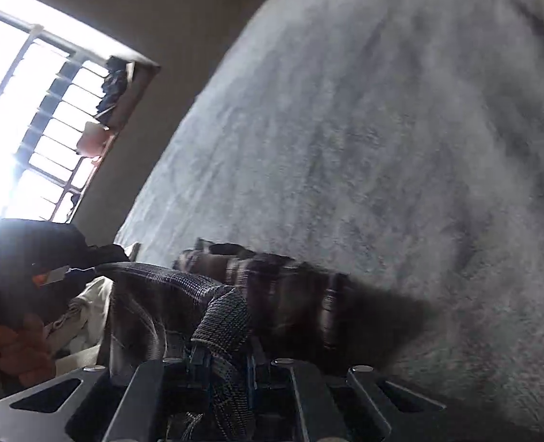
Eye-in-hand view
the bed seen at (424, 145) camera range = 20.6 cm.
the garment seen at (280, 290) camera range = 17.7 cm.
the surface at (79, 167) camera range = 203.9 cm.
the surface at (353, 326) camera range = 18.6 cm.
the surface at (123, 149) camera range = 147.7 cm.
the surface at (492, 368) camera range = 11.7 cm.
